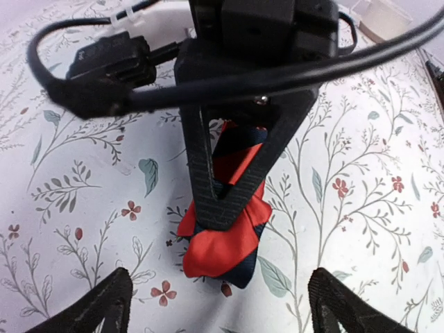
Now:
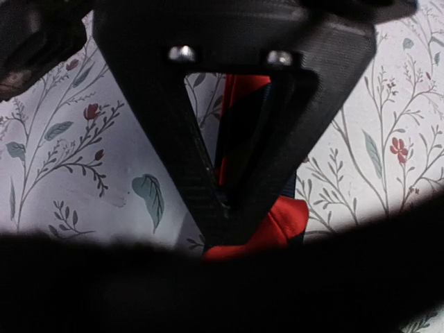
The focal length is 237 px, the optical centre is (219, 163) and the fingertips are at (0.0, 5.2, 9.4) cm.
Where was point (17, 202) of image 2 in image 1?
[41, 153]
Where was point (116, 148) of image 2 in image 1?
[133, 137]
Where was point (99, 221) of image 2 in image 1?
[106, 181]
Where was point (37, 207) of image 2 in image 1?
[57, 161]
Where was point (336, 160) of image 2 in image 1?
[286, 182]
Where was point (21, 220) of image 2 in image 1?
[39, 167]
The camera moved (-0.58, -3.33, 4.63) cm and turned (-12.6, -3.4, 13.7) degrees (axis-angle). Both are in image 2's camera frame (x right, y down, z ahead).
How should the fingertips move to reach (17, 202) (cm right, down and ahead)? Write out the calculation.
Match in image 1: (41, 153)
Lens distortion: noticeable, but triangulation still works here
Corrected for the turn = (41, 153) rotated by (12.6, 3.4, -13.7) degrees = (56, 142)
Disparity in y = 142 - 202 = -60 px
Pixels from centre = 142 - 163 = -21 px
Depth = (focal length * move down - pixels from centre * move ahead) / disparity = (237 * (-3.33) - (-21) * 4.63) / (-60) = (-789.21 - (-97.23)) / (-60) = -691.98 / (-60) = 11.5 cm
Right of the camera: about -13.3 cm
Down from the camera: about 2.6 cm
Offset = (right, down, depth) - fingertips = (-13.3, 2.6, 11.5) - (0.0, 5.2, 9.4) = (-13.3, -2.6, 2.1) cm
Would closing now pinch that exact spot? no
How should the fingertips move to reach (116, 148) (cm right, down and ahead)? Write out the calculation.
Match in image 1: (133, 137)
Lens distortion: small
Corrected for the turn = (133, 137) rotated by (12.6, 3.4, -13.7) degrees = (135, 104)
Disparity in y = 104 - 148 = -44 px
Pixels from centre = 104 - 163 = -59 px
Depth = (focal length * move down - pixels from centre * move ahead) / disparity = (237 * (-3.33) - (-59) * 4.63) / (-44) = (-789.21 - (-273.17)) / (-44) = -516.04 / (-44) = 11.7 cm
Right of the camera: about -5.5 cm
Down from the camera: about -0.8 cm
Offset = (right, down, depth) - fingertips = (-5.5, -0.8, 11.7) - (0.0, 5.2, 9.4) = (-5.5, -6.0, 2.3) cm
Would closing now pinch that exact spot? no
